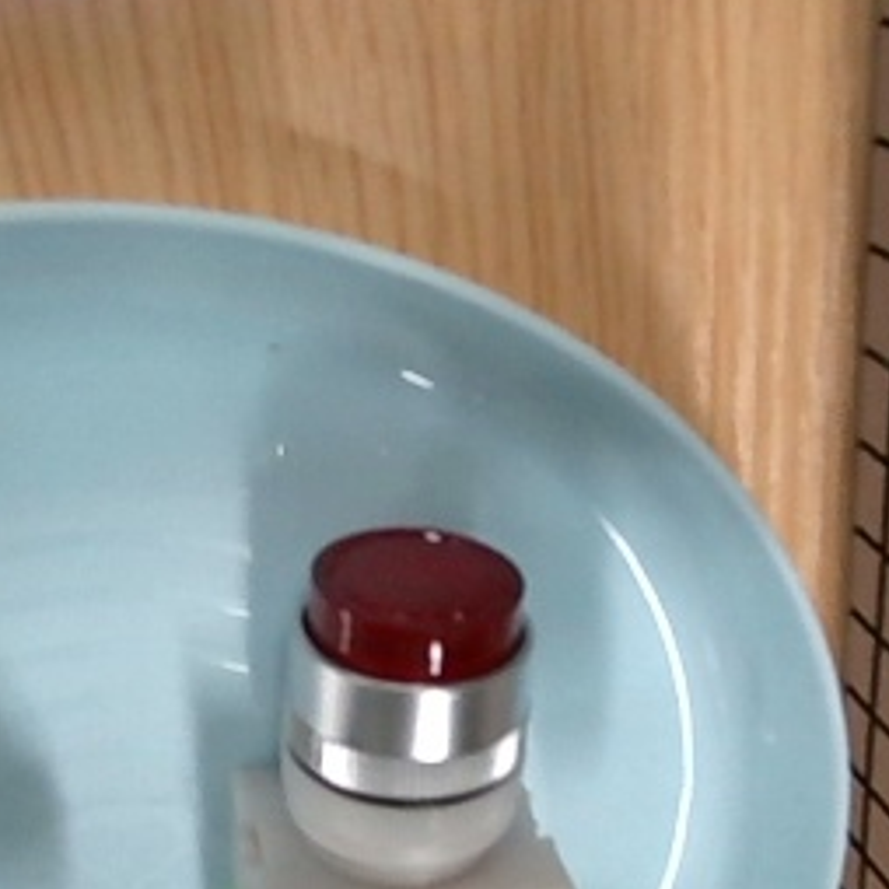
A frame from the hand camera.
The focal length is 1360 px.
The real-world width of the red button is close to 2.2 cm.
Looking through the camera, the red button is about 14.0 cm away.
